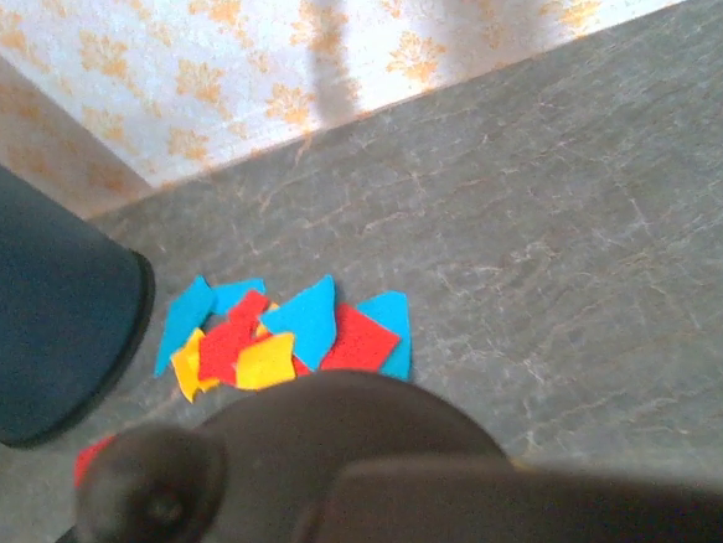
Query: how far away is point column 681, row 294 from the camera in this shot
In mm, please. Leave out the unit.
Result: 280
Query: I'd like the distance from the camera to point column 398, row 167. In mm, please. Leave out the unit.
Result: 443
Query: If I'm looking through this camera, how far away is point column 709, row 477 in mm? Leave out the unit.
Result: 232
